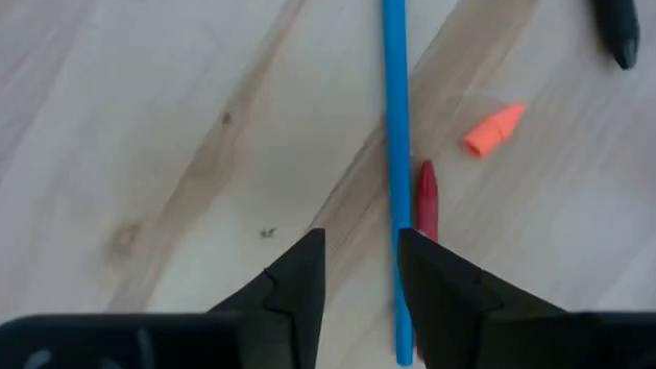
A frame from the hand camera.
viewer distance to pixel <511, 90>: 12.3 centimeters
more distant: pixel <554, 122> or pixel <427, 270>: Pixel <554, 122>
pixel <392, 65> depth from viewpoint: 11.1 centimeters
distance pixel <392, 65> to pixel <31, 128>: 11.6 centimeters
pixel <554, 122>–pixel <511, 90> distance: 2.4 centimeters
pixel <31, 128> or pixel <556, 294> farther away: Pixel <556, 294>
